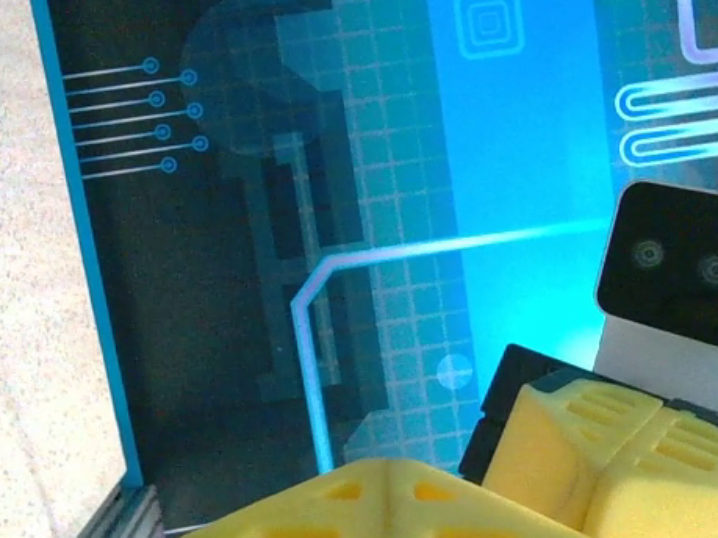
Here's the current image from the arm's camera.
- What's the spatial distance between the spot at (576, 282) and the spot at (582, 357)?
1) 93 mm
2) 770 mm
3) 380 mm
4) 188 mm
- 1)
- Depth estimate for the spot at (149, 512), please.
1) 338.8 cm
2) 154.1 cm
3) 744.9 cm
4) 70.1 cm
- 4)
